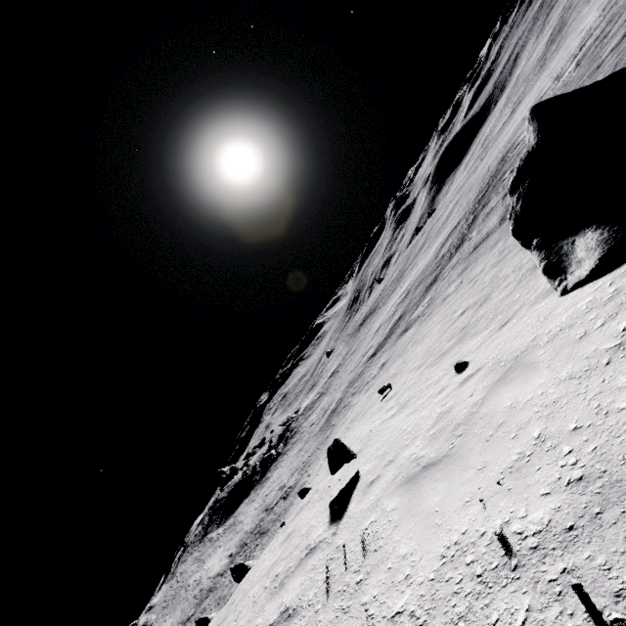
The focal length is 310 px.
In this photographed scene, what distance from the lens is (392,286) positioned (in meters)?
39.1

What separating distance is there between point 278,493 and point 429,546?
25303 mm

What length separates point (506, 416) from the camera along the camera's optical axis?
11.3ft

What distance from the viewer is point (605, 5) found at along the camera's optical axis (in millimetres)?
18062

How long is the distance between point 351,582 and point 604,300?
164 inches

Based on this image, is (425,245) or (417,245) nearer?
(425,245)

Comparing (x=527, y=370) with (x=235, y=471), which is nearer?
(x=527, y=370)

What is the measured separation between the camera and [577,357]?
125 inches

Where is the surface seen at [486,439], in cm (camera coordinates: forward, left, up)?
(342, -189, -138)

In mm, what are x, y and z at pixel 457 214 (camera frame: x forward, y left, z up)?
(26062, -12013, 8185)

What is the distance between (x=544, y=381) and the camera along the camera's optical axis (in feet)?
11.0

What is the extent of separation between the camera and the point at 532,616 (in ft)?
5.49

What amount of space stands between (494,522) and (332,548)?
2.76m

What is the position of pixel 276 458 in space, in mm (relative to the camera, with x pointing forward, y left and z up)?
(36406, 4266, -16895)

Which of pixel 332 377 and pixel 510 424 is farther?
pixel 332 377

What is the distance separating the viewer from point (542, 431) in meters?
2.79

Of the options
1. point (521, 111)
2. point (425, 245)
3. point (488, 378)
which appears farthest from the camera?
point (425, 245)

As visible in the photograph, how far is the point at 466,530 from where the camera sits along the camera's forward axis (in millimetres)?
2570

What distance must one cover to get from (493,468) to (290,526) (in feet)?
23.0

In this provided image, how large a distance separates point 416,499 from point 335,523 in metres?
1.99

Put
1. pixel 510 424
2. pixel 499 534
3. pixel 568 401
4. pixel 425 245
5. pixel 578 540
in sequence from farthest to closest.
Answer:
1. pixel 425 245
2. pixel 510 424
3. pixel 568 401
4. pixel 499 534
5. pixel 578 540

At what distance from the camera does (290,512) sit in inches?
629

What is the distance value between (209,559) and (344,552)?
32769 mm
